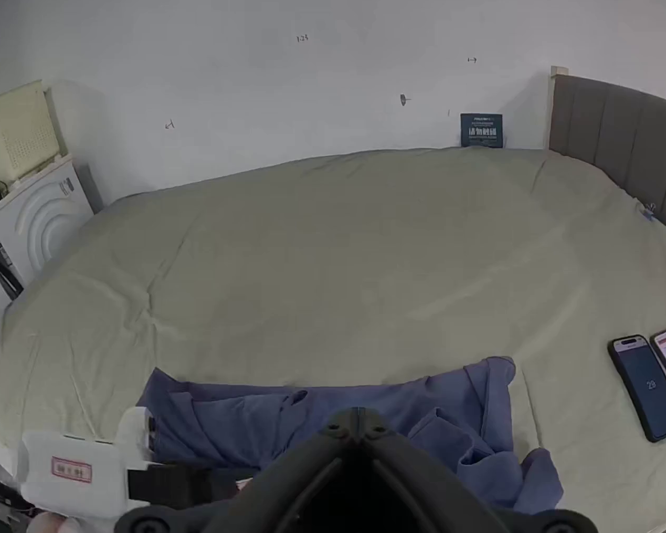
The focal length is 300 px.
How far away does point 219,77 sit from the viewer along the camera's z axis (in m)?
0.979

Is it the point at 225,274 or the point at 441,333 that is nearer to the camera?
the point at 441,333

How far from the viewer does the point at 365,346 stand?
0.350m

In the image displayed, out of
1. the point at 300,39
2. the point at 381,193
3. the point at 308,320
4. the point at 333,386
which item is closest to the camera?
the point at 333,386

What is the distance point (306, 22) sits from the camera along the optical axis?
33.15 inches

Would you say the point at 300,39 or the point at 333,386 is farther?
the point at 300,39

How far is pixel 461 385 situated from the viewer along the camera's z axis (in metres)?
0.238

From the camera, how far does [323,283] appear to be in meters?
0.454

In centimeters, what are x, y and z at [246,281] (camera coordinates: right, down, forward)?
(-14.7, 2.5, 49.2)

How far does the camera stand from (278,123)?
3.537 ft

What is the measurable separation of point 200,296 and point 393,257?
332mm

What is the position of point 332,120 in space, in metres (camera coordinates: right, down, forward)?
(-0.011, -0.556, 1.055)

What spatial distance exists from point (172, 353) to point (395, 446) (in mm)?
404

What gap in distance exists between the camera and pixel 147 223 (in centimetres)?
84.0

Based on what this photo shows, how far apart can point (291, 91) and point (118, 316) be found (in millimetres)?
945

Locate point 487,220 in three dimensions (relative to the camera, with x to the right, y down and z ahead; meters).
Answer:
(0.295, -0.091, 0.518)

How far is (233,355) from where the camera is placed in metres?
0.369

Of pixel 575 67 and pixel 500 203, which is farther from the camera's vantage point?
pixel 575 67

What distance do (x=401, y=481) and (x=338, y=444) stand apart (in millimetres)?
24

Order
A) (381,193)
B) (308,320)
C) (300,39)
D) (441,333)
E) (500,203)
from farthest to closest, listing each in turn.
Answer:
(300,39) > (381,193) > (500,203) > (308,320) > (441,333)

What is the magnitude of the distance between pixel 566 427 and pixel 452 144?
1.089 m

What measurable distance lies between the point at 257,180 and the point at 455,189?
0.631 m

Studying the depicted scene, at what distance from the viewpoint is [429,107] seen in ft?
3.234
